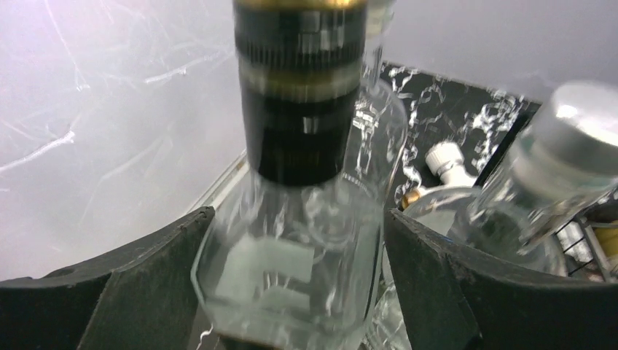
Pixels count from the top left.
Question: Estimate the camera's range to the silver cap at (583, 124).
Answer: approximately 9.5 centimeters

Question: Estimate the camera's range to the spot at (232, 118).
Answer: approximately 41.2 centimeters

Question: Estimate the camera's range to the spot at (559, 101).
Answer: approximately 10.1 centimeters

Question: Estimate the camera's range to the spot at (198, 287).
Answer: approximately 12.0 centimeters

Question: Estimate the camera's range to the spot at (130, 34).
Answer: approximately 24.6 centimeters

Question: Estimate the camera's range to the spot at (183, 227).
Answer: approximately 11.6 centimeters

